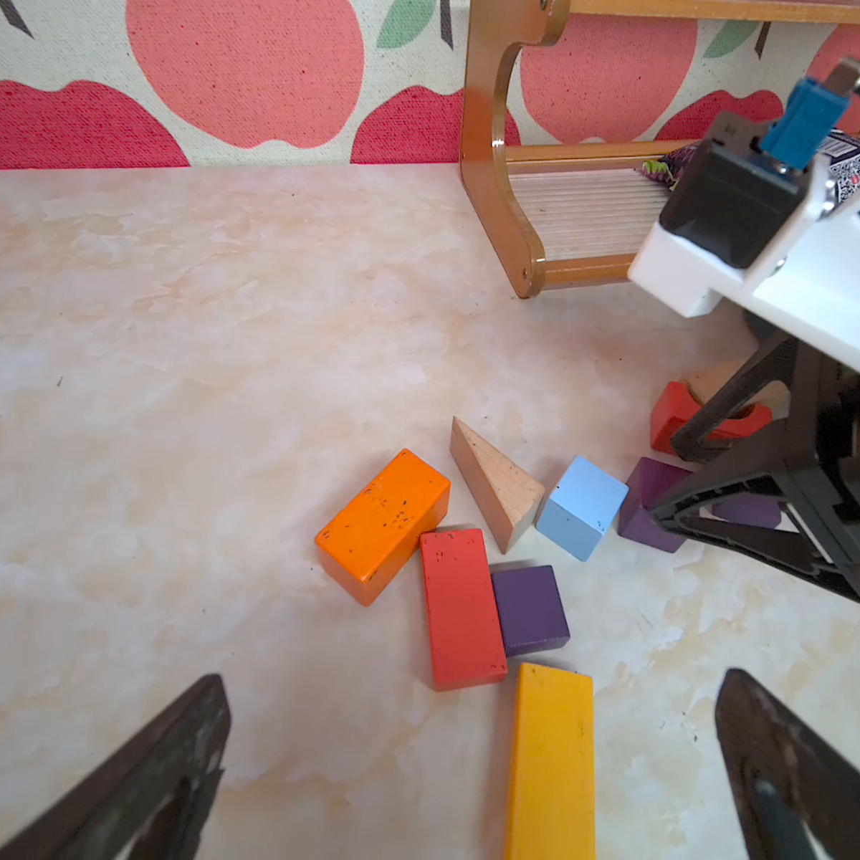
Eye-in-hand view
Question: Within 30 millimetres, is the end effector aimed at the orange block seen at (383, 521)?
Answer: No

Question: What is the lateral distance, with direction, from the gripper tips to the yellow block seen at (550, 760)? Roughly is fine. Spell it out.
Answer: Right by thirty-one millimetres

Question: Give the lateral move that would center the gripper on the red block seen at (461, 606). Roughly is fine. Spell it out.
Answer: Left by two millimetres

Question: Which side would I find the purple brick seen at (651, 507) on relative to my fingers, left or right?
Answer: Right

Question: For this frame, decide whether the end effector is aligned with the tan wedge seen at (494, 480) to within 20 millimetres.
Answer: No

Question: Camera frame question: should the TCP go up or down to point at the yellow block seen at (550, 760)?
Answer: Down

